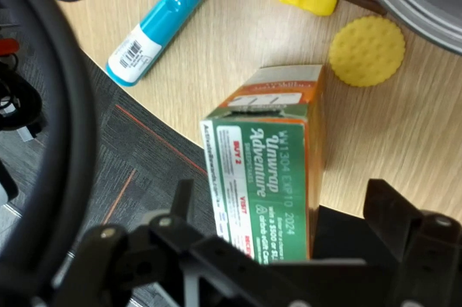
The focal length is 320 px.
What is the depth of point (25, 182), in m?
1.58
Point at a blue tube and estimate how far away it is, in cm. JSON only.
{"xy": [147, 43], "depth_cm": 24.2}
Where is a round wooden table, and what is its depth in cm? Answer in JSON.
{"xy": [415, 129], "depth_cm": 23.4}
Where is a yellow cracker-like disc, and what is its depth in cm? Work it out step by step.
Pixel: (367, 50)
Edge pixels: (352, 21), (382, 82)
Size in the image = sqrt((382 - 352)^2 + (82 - 21)^2) = 68 px
Physical size ≈ 4.7 cm
Depth = focal length * physical size / size in the image = 320 * 4.7 / 68 = 22.1 cm
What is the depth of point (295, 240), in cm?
16.0
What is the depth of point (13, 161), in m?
1.53
